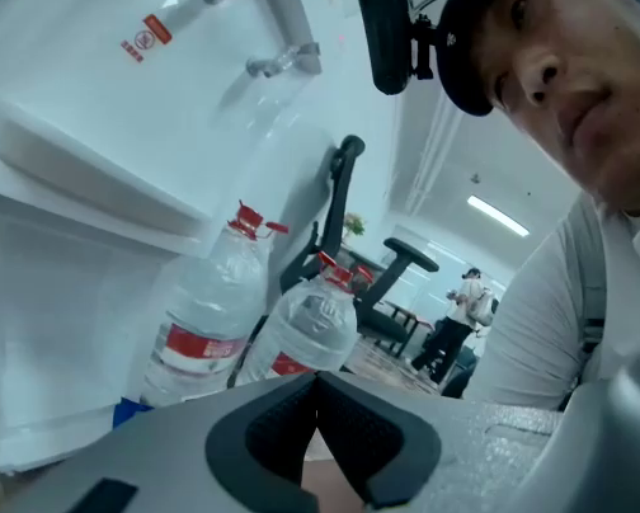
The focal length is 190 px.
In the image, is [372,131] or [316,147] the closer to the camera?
[316,147]

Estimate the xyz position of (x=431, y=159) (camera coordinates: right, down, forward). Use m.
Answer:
(1.667, -1.495, 2.530)

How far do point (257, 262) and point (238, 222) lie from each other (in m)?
0.10

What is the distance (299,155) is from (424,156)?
8.760 feet

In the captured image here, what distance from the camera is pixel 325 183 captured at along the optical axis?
1116 mm

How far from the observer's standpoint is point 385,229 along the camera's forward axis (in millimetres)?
4253

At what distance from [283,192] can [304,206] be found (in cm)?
21.1

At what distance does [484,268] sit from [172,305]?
17.434 ft

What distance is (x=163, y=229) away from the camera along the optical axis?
0.17m

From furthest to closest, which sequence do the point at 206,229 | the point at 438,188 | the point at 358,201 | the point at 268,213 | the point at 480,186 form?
1. the point at 438,188
2. the point at 480,186
3. the point at 358,201
4. the point at 268,213
5. the point at 206,229

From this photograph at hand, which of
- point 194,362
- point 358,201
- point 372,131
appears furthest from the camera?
point 358,201

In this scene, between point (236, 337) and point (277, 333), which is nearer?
point (236, 337)

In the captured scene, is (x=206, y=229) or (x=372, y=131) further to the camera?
(x=372, y=131)

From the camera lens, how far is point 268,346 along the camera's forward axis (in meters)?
0.47

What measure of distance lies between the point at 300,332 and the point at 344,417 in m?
0.41

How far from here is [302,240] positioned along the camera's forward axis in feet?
3.75

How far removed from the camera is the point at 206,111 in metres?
0.17

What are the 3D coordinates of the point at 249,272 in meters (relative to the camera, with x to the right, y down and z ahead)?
(-0.148, 0.032, 0.386)

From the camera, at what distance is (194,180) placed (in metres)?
0.20

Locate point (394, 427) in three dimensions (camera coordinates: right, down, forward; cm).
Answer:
(2.7, 6.0, 5.0)

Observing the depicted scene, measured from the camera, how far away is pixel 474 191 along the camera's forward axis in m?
3.22

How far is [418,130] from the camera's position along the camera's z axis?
8.125ft

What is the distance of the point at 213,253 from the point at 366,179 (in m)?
1.72
